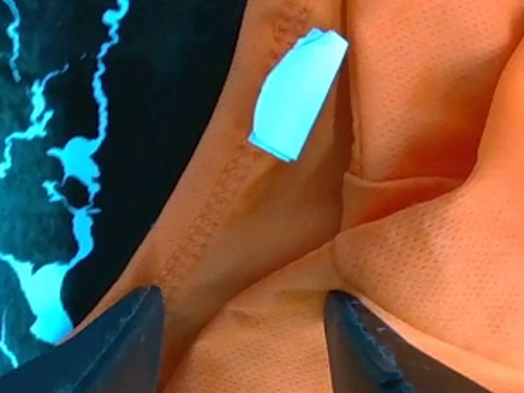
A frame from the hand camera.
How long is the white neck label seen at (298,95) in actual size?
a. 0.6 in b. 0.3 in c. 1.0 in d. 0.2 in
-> c
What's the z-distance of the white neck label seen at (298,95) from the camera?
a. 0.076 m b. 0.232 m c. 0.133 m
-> c
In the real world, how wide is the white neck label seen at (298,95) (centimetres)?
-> 1.2 cm
